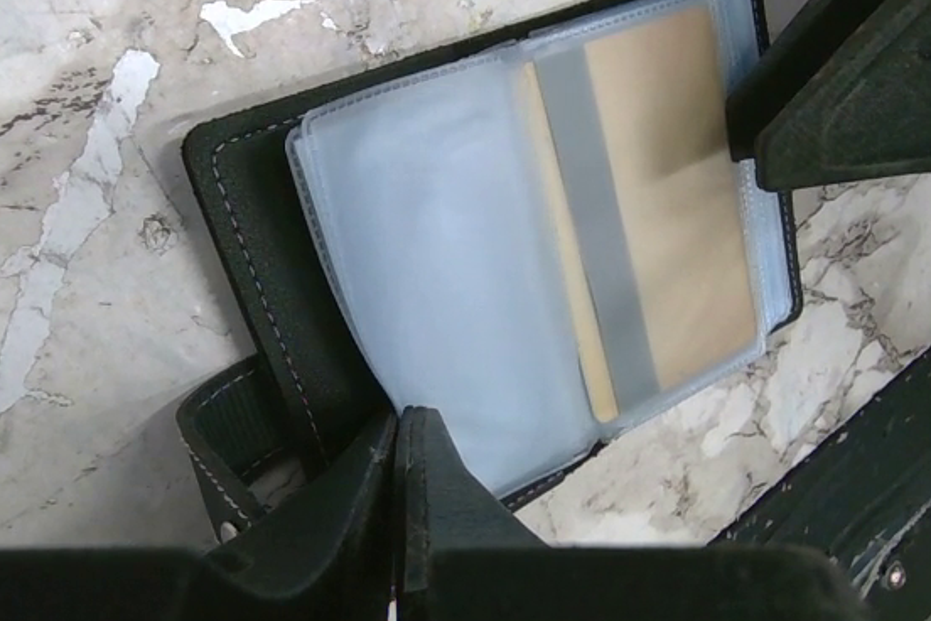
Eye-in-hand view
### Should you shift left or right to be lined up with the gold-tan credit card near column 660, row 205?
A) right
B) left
A

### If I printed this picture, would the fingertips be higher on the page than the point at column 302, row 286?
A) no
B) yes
A

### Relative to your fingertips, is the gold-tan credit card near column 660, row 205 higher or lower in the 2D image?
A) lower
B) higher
B

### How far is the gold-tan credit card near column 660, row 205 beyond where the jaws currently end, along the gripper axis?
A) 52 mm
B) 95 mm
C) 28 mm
A

